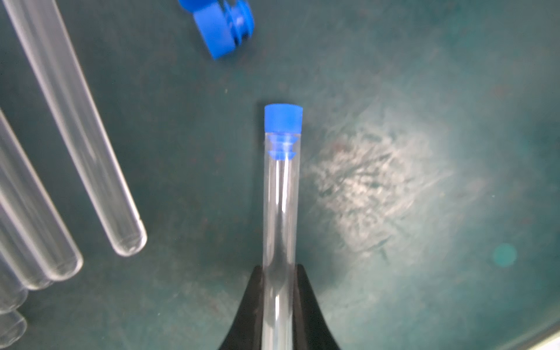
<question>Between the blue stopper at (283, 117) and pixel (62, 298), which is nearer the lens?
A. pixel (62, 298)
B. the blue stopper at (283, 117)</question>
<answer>B</answer>
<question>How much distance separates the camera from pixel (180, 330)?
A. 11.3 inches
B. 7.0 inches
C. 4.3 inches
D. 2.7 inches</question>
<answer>C</answer>
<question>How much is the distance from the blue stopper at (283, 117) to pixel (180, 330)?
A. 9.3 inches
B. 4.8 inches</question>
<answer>B</answer>
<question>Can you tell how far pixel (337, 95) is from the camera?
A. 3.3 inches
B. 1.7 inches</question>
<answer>A</answer>
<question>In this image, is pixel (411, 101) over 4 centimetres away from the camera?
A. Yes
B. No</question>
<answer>A</answer>
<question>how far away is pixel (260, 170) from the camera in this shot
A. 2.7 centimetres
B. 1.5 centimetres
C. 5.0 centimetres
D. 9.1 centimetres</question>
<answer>D</answer>
